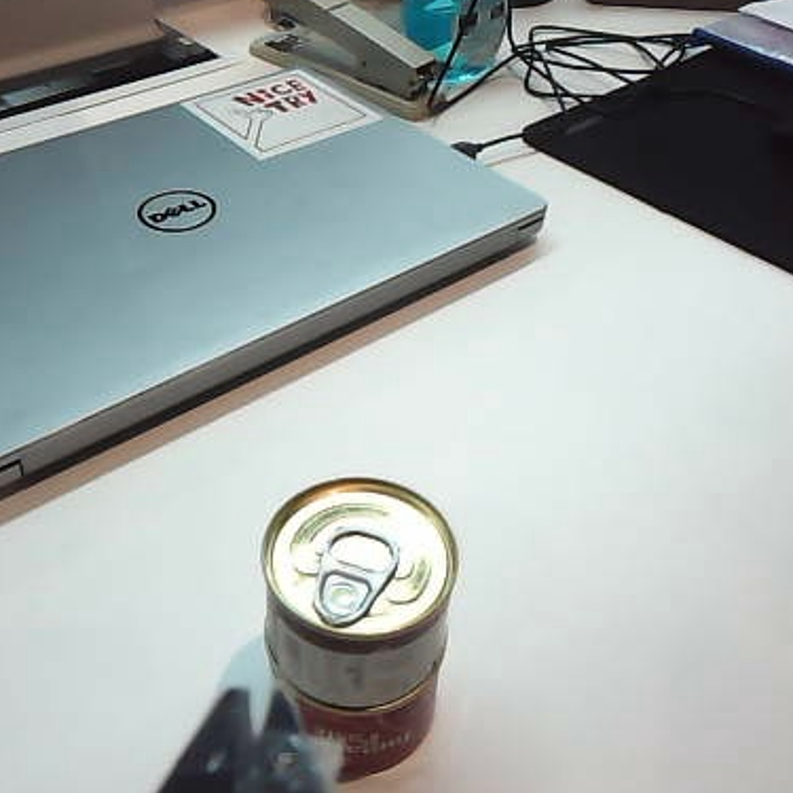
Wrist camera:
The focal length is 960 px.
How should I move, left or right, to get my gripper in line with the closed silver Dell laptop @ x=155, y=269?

left

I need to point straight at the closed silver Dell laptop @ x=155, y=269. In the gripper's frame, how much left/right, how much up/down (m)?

left: 0.084, then down: 0.106

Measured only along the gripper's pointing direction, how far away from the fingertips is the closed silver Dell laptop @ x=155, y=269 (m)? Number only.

0.340

